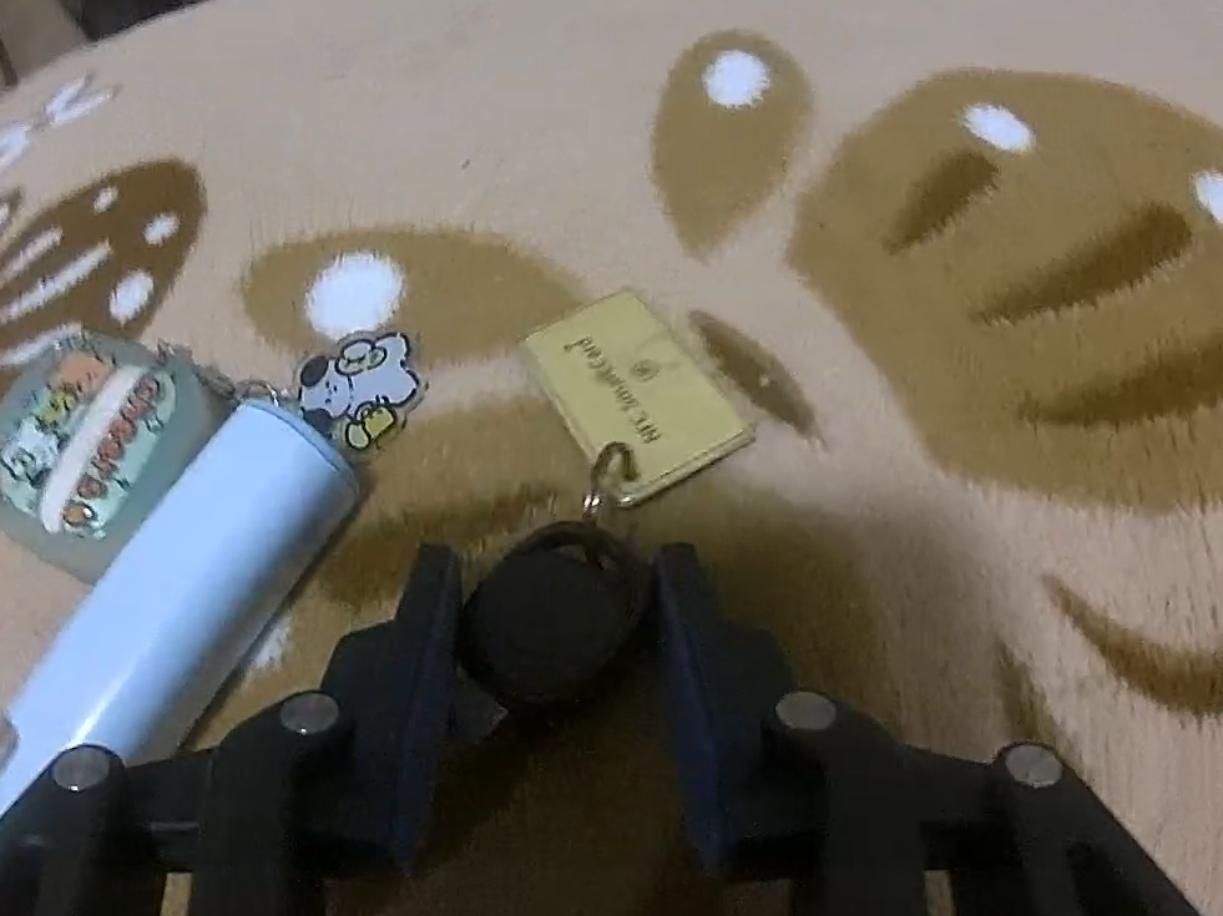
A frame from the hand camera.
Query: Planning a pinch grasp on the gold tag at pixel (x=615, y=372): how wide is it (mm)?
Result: About 29 millimetres.
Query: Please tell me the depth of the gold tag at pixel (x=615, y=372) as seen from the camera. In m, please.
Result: About 0.153 metres.
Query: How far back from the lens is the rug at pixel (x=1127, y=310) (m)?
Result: About 0.135 metres.
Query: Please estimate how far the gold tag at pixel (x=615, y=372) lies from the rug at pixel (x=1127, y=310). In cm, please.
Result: About 11.7 centimetres.
